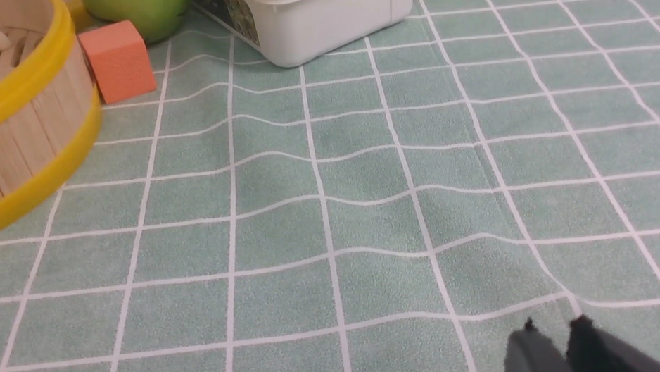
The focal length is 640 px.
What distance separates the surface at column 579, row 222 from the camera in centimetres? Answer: 30.5 centimetres
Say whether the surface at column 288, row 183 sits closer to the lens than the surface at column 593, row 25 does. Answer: yes
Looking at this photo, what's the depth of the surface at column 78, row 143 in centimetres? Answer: 36.4 centimetres
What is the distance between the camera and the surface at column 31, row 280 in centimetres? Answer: 30.0 centimetres
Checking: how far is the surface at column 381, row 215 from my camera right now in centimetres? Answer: 31.7 centimetres
